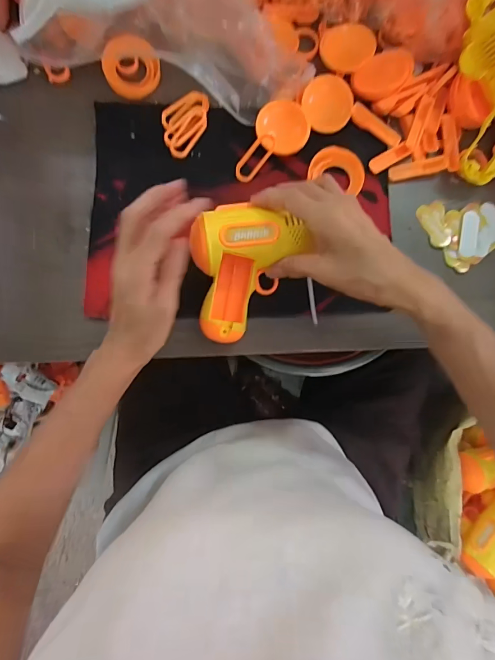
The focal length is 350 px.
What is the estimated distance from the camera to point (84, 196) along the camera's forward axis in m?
0.37

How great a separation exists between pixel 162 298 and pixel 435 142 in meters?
0.34

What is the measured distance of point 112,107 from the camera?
37.9cm

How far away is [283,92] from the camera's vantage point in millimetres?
380

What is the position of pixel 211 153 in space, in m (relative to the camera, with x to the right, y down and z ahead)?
(-0.039, -0.192, 0.385)

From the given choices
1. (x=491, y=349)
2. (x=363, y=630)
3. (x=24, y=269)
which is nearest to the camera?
(x=363, y=630)

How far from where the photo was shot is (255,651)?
156 mm

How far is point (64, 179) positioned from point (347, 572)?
419 mm

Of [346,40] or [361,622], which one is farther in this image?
[346,40]

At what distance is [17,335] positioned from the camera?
351 mm

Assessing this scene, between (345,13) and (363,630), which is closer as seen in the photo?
(363,630)

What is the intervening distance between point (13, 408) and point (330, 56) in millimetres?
592

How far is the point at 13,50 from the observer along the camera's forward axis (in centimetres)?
36.8

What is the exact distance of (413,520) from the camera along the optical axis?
59.8cm

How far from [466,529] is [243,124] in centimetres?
66.0

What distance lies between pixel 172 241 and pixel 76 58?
0.27 m

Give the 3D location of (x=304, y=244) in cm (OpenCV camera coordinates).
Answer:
(5.1, -7.6, 31.7)

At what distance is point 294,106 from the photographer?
14.44 inches

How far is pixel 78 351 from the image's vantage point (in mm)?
353

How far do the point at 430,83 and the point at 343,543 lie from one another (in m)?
0.46

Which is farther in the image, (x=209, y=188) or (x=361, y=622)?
(x=209, y=188)

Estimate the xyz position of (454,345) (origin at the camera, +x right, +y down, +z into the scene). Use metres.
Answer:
(0.159, 0.012, 0.273)

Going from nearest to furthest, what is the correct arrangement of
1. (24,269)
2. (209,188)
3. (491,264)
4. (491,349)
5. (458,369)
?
(491,349)
(458,369)
(24,269)
(209,188)
(491,264)
